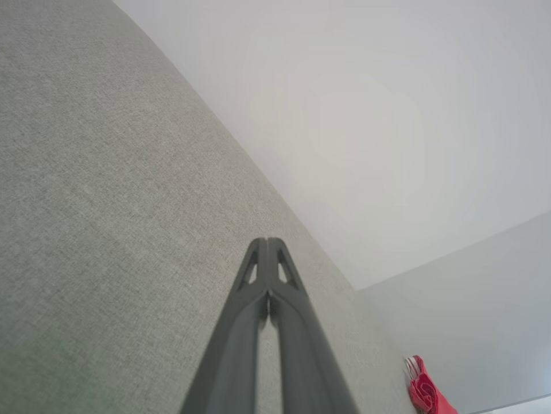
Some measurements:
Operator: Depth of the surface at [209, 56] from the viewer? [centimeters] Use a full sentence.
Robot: Measured from the camera, the surface at [209, 56] is 59.6 cm away.
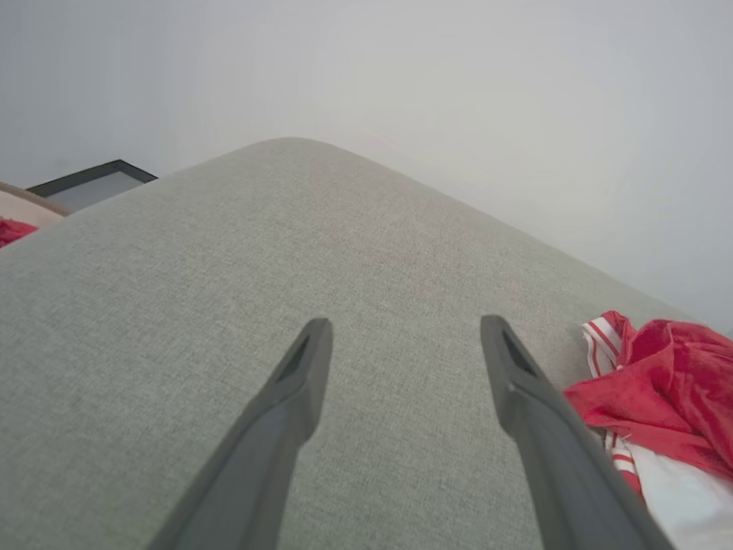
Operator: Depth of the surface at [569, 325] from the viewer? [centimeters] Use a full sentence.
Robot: Measured from the camera, the surface at [569, 325] is 32.1 cm away.
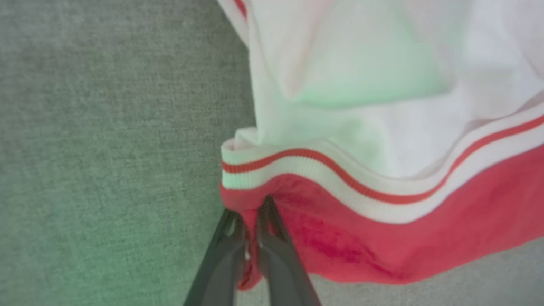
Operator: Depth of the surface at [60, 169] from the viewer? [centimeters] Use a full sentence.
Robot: Measured from the camera, the surface at [60, 169] is 7.6 cm away.
